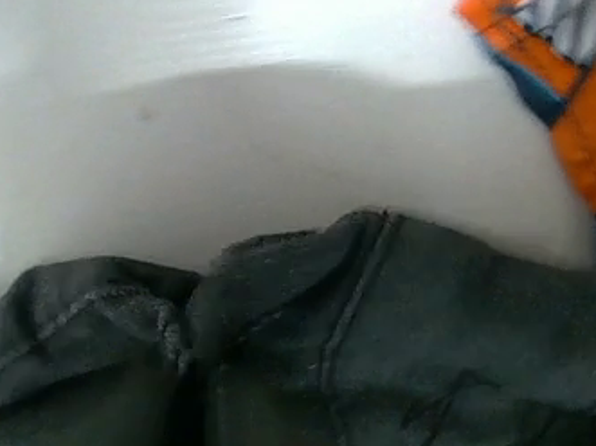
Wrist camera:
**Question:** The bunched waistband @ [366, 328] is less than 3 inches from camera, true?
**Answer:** No

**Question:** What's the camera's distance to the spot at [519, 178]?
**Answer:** Approx. 7.8 inches

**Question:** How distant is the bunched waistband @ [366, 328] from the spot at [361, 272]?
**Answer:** Approx. 0.5 inches

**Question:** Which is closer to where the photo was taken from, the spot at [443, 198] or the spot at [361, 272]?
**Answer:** The spot at [361, 272]

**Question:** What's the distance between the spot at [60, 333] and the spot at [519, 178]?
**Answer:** Approx. 4.9 inches

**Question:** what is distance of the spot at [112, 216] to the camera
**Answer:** Approx. 7.1 inches

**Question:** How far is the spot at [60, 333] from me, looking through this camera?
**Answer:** Approx. 6.2 inches

